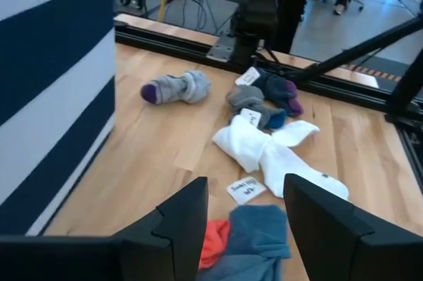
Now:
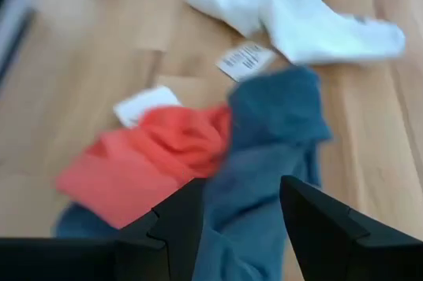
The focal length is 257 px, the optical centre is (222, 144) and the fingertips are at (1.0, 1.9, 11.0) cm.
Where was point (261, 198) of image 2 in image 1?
out of view
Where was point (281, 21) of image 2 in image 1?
[272, 167]
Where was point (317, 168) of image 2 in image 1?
[280, 277]
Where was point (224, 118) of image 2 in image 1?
[225, 228]
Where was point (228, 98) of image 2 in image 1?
[229, 214]
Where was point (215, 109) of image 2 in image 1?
[220, 220]
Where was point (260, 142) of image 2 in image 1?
[244, 252]
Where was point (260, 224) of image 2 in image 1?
out of view
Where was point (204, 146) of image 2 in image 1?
[210, 247]
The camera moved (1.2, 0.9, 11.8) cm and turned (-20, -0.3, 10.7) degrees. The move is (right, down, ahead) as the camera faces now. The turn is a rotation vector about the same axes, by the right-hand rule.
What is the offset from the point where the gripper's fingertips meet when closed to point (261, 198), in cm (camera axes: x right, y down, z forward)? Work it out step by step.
Match in image 1: out of view, so can't triangulate
Estimated depth ≈ 15.2 cm
Right of the camera = (x - centre x) · depth / focal length = (261 - 222) · 15.2 / 257 = 2.3 cm
Down from the camera = (y - centre y) · depth / focal length = (198 - 144) · 15.2 / 257 = 3.2 cm
Offset = (right, down, depth) - fingertips = (2.3, 3.2, 15.2) - (1.0, 1.9, 11.0) = (1.3, 1.3, 4.2) cm
Between the fingers? no
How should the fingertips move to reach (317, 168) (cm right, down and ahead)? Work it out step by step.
Match in image 1: (280, 277)
Lens distortion: small
With the camera's turn undone = (280, 277) rotated by (20, 0.3, -10.7) degrees = (289, 166)
Parallax in x = 289 - 317 = -28 px
Pixels from centre = 289 - 222 = 67 px
Depth = (focal length · move right - pixels from centre · move ahead) / parallax = (257 · 1.2 - 67 · 11.8) / (-28) = (308.4 - 790.6) / (-28) = -482.2 / (-28) = 17.2 cm
Right of the camera = (x - centre x) · depth / focal length = (317 - 222) · 17.2 / 257 = 6.4 cm
Down from the camera = (y - centre y) · depth / focal length = (168 - 144) · 17.2 / 257 = 1.6 cm
Offset = (right, down, depth) - fingertips = (6.4, 1.6, 17.2) - (1.0, 1.9, 11.0) = (5.4, -0.3, 6.2) cm
Between the fingers? no
